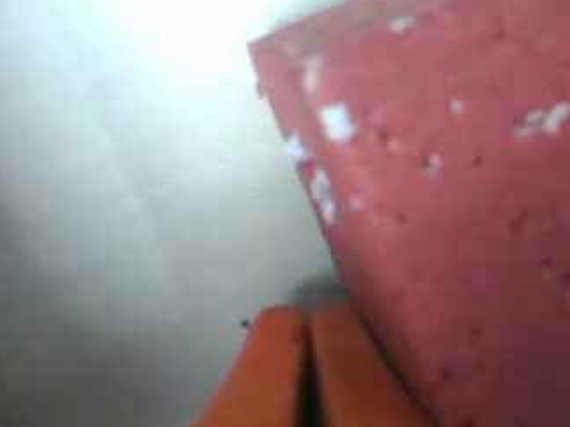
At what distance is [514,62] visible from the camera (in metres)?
0.069

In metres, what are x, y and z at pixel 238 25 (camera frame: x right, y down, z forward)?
(-0.007, -0.027, 0.121)

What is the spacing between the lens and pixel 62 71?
119mm

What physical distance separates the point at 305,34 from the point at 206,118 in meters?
0.036

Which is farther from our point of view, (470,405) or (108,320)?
(108,320)

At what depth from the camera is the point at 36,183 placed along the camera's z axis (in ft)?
0.400

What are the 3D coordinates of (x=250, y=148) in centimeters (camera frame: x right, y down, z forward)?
(-0.5, -0.9, 12.5)

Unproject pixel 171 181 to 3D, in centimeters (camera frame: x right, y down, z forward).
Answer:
(-1.6, -0.5, 12.5)

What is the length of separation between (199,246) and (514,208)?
0.064 m

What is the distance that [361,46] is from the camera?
68mm

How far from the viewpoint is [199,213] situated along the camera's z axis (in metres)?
0.126

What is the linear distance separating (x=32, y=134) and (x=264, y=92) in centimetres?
3.3

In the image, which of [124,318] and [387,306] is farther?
[124,318]

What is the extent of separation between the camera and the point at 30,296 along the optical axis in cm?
12.5

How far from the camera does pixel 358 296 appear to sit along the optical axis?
110 millimetres

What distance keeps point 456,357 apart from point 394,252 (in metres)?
0.011

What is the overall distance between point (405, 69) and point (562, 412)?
0.034 meters

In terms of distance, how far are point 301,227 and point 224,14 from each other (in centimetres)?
3.3

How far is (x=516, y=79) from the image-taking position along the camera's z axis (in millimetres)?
70

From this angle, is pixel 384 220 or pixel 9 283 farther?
pixel 9 283

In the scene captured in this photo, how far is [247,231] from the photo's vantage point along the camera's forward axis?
5.04 inches
